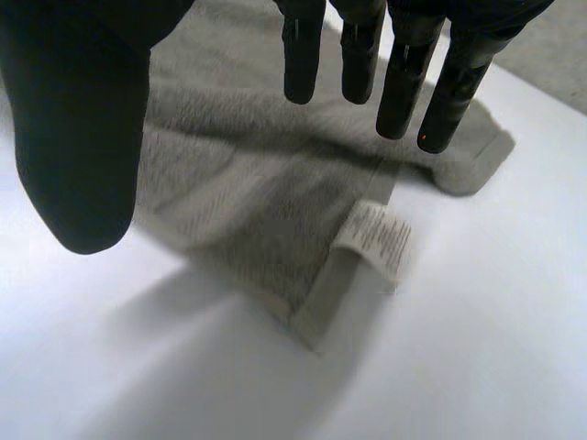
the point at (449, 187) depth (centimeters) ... 36
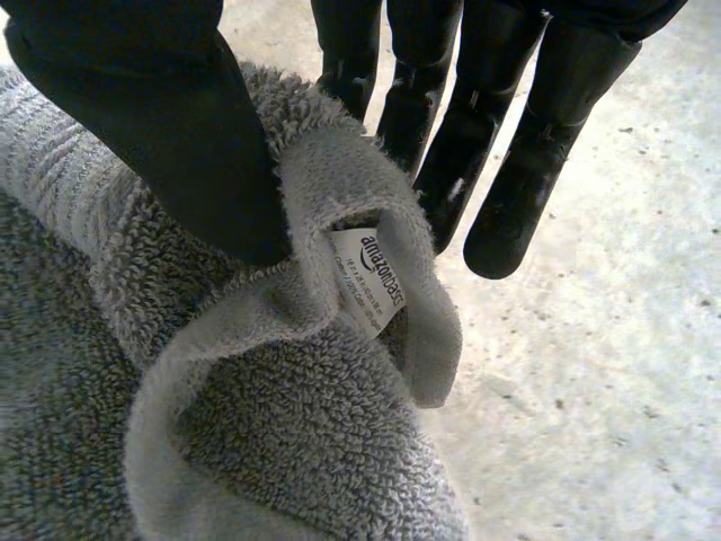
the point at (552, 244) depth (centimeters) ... 63
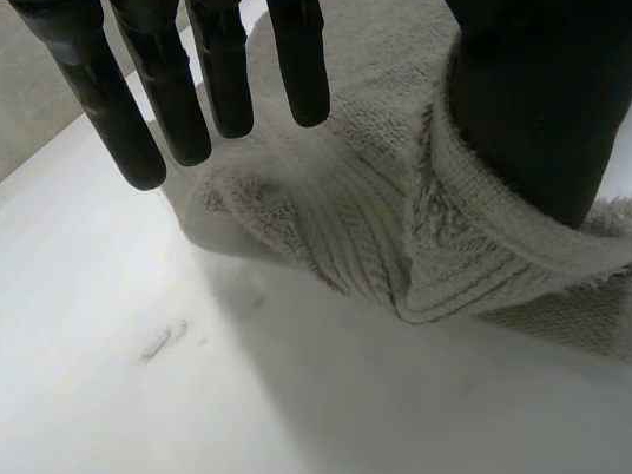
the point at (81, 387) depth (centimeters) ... 21
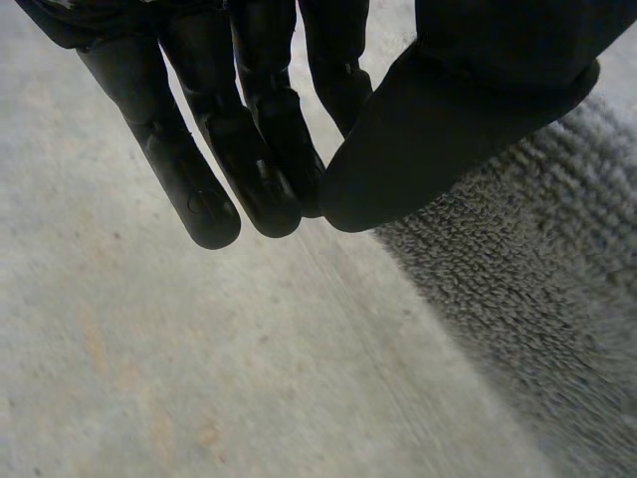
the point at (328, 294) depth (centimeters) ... 60
